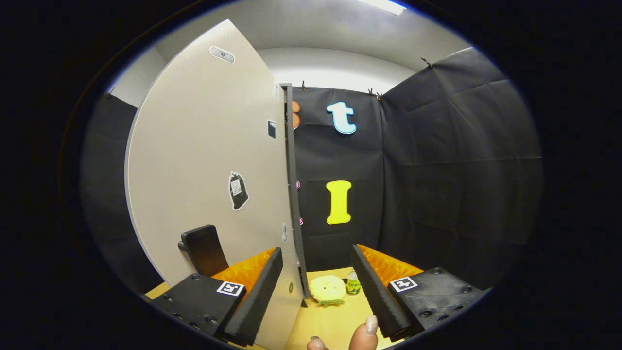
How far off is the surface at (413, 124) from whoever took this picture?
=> 69.3 centimeters
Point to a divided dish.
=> I can't spot any divided dish.
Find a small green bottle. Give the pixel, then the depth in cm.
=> (353, 283), 52.0 centimeters
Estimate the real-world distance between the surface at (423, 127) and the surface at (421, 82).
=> 30.0 centimeters
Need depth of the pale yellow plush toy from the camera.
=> 51.8 centimeters
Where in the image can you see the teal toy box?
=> I can't spot any teal toy box.
